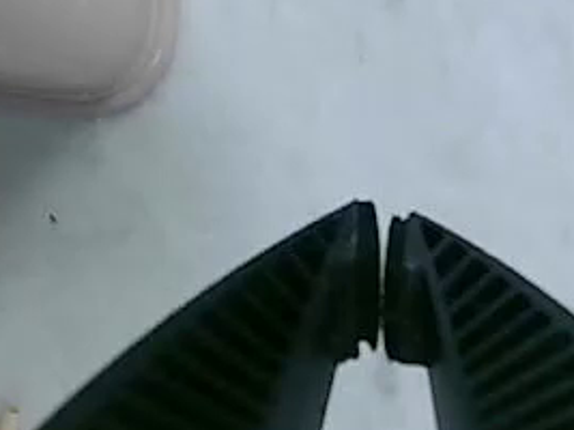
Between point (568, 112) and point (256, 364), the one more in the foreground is point (256, 364).
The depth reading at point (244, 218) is 0.22 meters.
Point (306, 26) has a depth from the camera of 0.21 meters.
